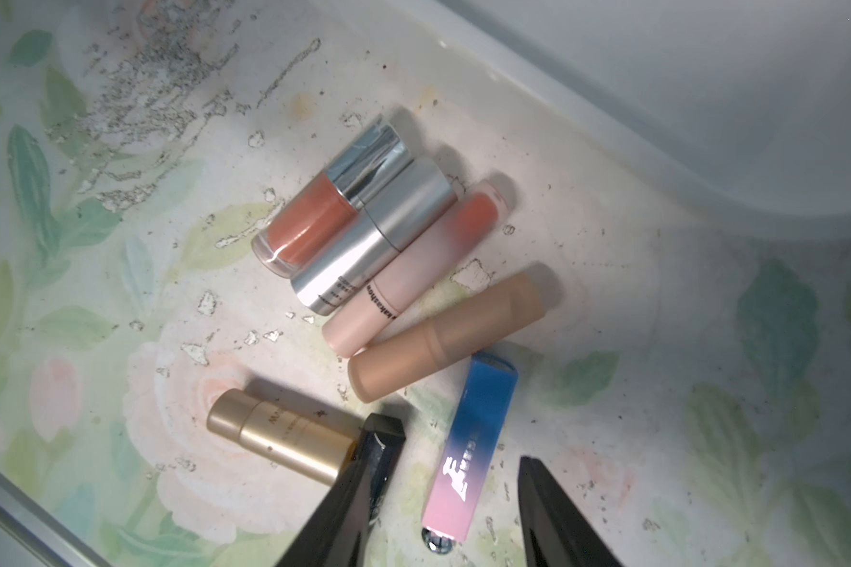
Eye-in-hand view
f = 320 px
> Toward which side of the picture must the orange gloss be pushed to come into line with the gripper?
right
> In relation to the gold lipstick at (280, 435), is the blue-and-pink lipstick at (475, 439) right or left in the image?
right
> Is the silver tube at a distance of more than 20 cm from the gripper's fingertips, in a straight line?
No.
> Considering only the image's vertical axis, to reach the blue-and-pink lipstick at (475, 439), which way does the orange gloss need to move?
down
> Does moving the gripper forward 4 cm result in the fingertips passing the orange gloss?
No.
